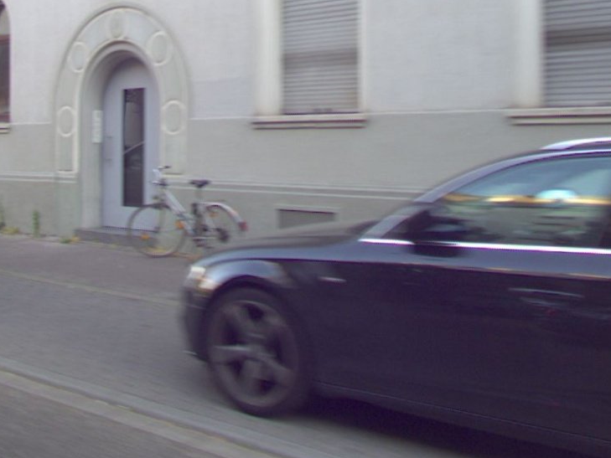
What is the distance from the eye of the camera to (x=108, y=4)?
34.5ft

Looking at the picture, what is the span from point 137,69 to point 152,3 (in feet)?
3.31

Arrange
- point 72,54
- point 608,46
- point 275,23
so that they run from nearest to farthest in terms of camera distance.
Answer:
1. point 608,46
2. point 275,23
3. point 72,54

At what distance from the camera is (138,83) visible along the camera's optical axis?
35.2 feet

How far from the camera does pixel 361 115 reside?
8352mm

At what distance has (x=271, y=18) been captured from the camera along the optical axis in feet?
30.0

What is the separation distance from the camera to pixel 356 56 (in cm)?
873

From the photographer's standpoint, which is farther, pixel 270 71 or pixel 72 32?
pixel 72 32

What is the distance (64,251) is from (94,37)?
2789mm

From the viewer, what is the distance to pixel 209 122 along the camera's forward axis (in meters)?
9.62

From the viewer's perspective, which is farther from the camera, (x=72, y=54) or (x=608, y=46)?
(x=72, y=54)

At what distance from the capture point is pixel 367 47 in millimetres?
8414

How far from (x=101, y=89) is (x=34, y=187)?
1731 millimetres

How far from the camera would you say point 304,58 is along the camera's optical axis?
9.11 meters

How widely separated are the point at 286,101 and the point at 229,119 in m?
0.69

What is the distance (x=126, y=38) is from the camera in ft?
34.1

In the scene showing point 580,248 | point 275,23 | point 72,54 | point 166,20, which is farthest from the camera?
point 72,54

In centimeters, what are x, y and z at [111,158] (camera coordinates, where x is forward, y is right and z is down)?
(1113, -265, -92)

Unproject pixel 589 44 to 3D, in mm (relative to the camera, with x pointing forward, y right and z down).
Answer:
(7352, 2412, -1551)

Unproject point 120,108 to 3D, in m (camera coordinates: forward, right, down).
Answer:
(11.01, -2.51, -1.57)

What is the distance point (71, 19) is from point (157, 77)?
185 centimetres

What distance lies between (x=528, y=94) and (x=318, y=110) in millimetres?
2359

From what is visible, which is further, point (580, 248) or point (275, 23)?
point (275, 23)
